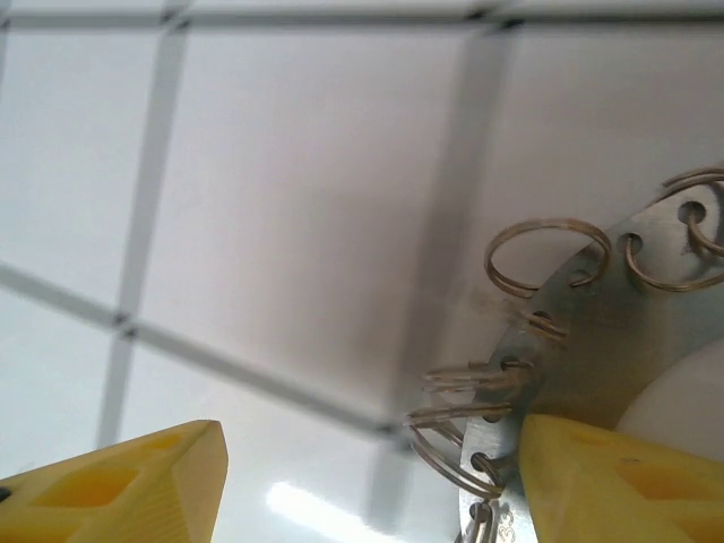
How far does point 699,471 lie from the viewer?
0.066 metres

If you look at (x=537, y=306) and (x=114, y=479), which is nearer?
(x=114, y=479)

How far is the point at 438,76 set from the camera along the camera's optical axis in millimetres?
105

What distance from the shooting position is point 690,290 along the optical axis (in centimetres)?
8.4

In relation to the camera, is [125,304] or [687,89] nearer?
[687,89]

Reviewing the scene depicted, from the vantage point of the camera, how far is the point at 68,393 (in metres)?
0.163

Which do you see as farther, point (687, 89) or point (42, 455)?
point (42, 455)

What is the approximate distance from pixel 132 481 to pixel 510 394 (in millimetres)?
74

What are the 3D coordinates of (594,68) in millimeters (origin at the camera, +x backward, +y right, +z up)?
(-92, 48, 43)

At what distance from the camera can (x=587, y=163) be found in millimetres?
92

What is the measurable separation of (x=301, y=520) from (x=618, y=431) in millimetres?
83

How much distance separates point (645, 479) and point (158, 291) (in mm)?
135

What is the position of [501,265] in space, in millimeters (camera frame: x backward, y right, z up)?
(-100, 31, 2)

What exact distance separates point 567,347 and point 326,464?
68mm

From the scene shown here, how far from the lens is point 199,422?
0.086 m

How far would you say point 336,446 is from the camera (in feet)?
0.384

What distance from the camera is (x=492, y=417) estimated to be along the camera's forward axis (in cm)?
9.9
